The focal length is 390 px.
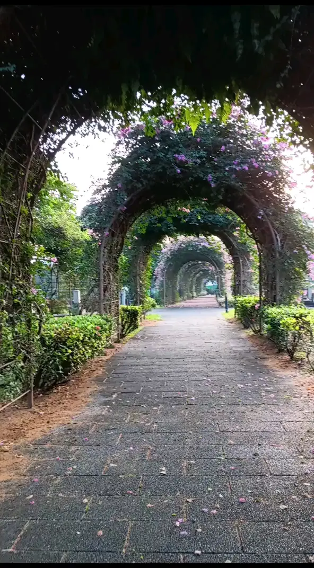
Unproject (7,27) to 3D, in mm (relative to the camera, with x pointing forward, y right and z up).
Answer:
(2697, -1039, 1787)

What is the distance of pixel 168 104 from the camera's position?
3564mm

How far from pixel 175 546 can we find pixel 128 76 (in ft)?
9.70

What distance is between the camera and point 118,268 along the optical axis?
344 inches

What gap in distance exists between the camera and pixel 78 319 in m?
6.25

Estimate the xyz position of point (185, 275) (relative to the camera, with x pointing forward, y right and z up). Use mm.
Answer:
(38500, 2870, 869)

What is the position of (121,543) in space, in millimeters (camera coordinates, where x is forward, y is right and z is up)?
(1897, -173, -1273)

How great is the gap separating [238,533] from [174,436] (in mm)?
1343

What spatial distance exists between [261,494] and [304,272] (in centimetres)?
623

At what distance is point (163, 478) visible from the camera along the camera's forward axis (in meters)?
2.55

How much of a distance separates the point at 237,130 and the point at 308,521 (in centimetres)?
699

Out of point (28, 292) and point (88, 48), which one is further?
point (28, 292)

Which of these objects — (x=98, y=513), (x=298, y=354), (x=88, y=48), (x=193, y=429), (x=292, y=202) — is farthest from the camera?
(x=292, y=202)

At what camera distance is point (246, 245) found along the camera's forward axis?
1393 cm

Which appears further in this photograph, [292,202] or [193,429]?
[292,202]

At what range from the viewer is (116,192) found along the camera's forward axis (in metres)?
7.63

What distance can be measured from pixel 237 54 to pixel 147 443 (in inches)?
114

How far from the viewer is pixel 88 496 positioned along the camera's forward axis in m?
2.34

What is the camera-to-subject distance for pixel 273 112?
3445 mm

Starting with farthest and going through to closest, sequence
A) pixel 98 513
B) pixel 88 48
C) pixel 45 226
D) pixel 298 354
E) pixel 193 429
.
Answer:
pixel 45 226
pixel 298 354
pixel 193 429
pixel 88 48
pixel 98 513

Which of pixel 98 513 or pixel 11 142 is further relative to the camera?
pixel 11 142

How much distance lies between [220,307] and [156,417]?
68.3 ft

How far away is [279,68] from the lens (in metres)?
2.88
